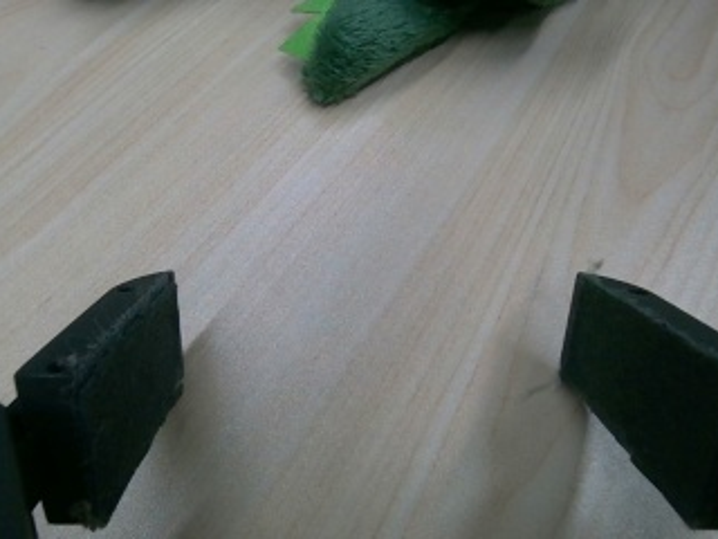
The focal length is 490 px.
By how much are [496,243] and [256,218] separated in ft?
0.194

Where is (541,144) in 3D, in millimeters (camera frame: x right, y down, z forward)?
(50, -34, 136)

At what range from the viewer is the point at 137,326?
0.232ft

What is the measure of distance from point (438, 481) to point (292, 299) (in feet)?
0.158

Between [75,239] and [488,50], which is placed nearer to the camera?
[75,239]

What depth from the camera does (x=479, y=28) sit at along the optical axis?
0.158m

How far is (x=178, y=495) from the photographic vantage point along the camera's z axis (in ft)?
0.296

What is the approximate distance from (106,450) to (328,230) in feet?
0.235

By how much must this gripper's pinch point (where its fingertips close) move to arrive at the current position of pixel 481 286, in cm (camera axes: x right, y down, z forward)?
(2.5, -0.4, 0.1)

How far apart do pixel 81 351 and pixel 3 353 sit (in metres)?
0.059

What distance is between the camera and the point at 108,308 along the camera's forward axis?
0.230 ft

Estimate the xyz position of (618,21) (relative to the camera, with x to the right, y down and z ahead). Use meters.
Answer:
(0.084, -0.081, 0.163)

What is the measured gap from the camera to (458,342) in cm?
10.8

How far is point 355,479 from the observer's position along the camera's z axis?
0.308 feet

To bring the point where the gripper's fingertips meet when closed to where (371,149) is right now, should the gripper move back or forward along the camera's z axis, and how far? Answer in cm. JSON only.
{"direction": "forward", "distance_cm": 1.8}

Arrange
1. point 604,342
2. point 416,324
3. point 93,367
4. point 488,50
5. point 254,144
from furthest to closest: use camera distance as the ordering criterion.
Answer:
1. point 488,50
2. point 254,144
3. point 416,324
4. point 604,342
5. point 93,367

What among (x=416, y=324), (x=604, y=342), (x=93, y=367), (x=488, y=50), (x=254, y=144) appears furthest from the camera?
(x=488, y=50)

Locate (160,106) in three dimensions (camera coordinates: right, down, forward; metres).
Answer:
(-0.057, -0.047, 0.136)

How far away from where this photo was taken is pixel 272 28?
154 mm

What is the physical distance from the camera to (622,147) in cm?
13.7

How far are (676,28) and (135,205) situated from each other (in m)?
0.176

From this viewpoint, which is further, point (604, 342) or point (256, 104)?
point (256, 104)

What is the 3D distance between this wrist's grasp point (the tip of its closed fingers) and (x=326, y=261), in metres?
0.014

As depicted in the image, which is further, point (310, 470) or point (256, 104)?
point (256, 104)

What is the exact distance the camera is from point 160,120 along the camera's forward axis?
5.25 inches

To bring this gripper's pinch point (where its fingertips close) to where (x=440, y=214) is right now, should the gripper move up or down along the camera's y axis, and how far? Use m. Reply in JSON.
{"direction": "up", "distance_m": 0.021}
